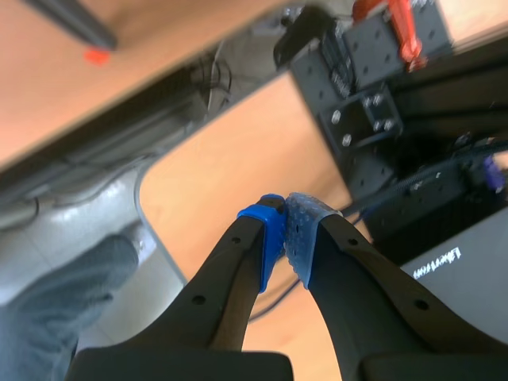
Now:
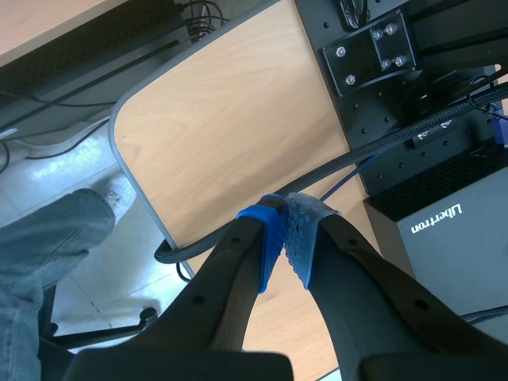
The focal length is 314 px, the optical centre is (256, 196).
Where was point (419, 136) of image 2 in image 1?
[415, 186]
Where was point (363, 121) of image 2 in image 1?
[362, 174]
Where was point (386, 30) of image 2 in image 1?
[374, 98]
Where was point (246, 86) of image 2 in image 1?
[254, 150]
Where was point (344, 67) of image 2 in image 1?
[341, 129]
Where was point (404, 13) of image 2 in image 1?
[388, 85]
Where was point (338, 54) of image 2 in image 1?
[334, 118]
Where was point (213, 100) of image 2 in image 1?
[225, 163]
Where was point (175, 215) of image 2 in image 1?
[194, 266]
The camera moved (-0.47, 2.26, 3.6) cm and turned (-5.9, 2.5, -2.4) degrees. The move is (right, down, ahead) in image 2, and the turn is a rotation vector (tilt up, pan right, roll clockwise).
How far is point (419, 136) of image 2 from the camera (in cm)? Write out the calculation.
Match in image 1: (415, 186)
Lens distortion: small
With the camera's turn undone = (415, 186) rotated by (5.9, -2.5, 2.4) degrees = (400, 160)
Disparity in y = 160 - 136 = 24 px
Pixels from centre = 160 - 196 = -36 px
Depth = (focal length × move down - pixels from centre × move ahead) / disparity = (314 × 2.26 - (-36) × 3.6) / 24 = (709.64 - (-129.6)) / 24 = 839.24 / 24 = 35.0 cm
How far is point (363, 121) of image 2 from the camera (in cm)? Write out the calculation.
Match in image 1: (362, 174)
Lens distortion: small
With the camera's turn undone = (362, 174) rotated by (5.9, -2.5, 2.4) degrees = (350, 146)
Disparity in y = 146 - 121 = 25 px
Pixels from centre = 146 - 196 = -50 px
Depth = (focal length × move down - pixels from centre × move ahead) / disparity = (314 × 2.26 - (-50) × 3.6) / 25 = (709.64 - (-180)) / 25 = 889.64 / 25 = 35.6 cm
